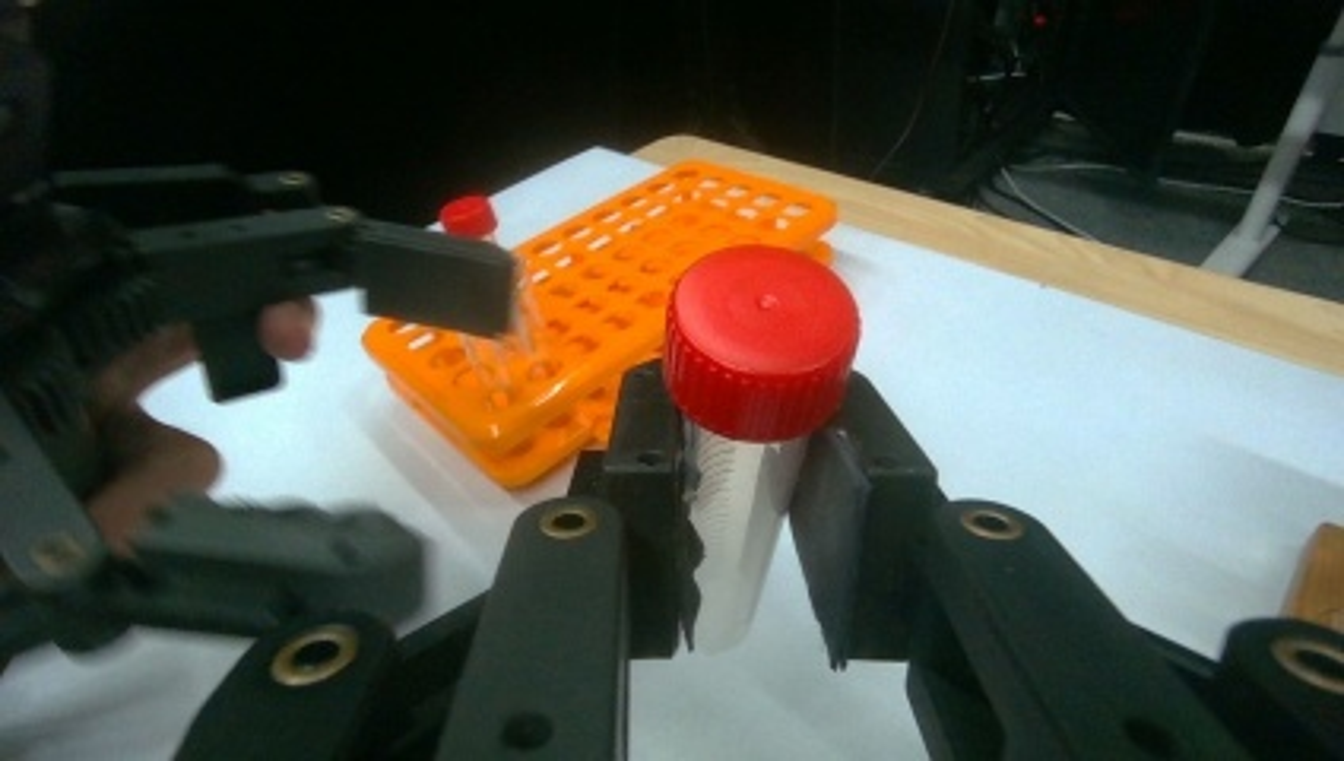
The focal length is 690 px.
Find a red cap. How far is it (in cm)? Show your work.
Position in the image: (762, 309)
Endpoints: (749, 440), (773, 248)
Size in pixels = √((773 - 749)² + (440 - 248)²) = 193 px
Physical size ≈ 2.3 cm
Distance = focal length · physical size / size in pixels = 690 · 2.3 / 193 = 8.2 cm
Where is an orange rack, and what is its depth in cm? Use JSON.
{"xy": [515, 394], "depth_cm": 29.3}
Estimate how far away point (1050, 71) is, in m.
1.781
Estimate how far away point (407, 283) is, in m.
0.179
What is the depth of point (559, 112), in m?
1.309
